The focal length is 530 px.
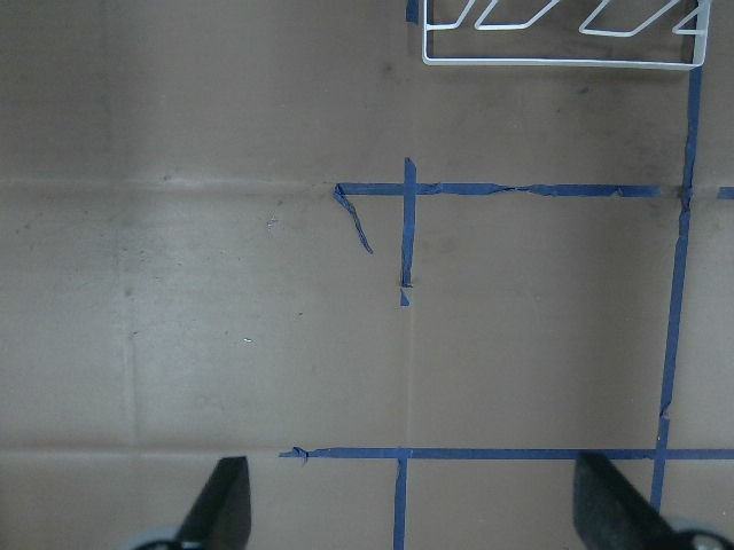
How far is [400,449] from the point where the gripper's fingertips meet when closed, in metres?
0.346

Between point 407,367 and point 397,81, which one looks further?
point 407,367

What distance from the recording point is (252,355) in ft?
1.558

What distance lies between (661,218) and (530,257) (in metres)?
0.118

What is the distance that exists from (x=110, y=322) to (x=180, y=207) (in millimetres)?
121

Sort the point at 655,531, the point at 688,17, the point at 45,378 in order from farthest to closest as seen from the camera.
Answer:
1. the point at 45,378
2. the point at 688,17
3. the point at 655,531

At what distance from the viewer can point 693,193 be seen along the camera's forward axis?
0.458 metres

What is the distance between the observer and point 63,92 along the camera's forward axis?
1.441 feet

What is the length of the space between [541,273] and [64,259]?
0.417m

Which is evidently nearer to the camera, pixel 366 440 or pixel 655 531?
pixel 655 531

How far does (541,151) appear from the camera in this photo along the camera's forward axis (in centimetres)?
45.2

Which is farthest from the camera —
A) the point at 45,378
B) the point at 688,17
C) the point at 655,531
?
the point at 45,378

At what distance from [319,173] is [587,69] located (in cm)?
24.1

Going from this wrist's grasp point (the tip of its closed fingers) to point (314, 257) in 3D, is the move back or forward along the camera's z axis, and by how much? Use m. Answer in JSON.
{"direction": "forward", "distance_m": 0.303}

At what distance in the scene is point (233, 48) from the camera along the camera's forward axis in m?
0.436

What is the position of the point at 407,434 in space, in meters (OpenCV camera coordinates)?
(0.031, 0.150, 0.487)

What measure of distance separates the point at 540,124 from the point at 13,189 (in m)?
0.452

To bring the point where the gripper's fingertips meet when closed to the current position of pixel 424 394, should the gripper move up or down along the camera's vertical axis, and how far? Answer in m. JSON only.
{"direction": "down", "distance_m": 0.052}

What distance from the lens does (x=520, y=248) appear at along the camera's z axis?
46.4cm

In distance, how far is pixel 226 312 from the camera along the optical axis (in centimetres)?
46.9

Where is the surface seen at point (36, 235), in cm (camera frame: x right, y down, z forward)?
(-29.1, -3.1, 45.6)

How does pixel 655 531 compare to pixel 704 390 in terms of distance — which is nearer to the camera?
pixel 655 531

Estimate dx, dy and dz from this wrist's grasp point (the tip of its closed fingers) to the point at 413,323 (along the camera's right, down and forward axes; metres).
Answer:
(0.025, -0.014, 0.313)

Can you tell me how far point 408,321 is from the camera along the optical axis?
1.548 feet

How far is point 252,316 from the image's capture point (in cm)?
47.0

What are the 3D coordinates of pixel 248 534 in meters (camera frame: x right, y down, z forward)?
(-0.034, 0.072, 0.144)

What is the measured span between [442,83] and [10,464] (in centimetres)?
52.0
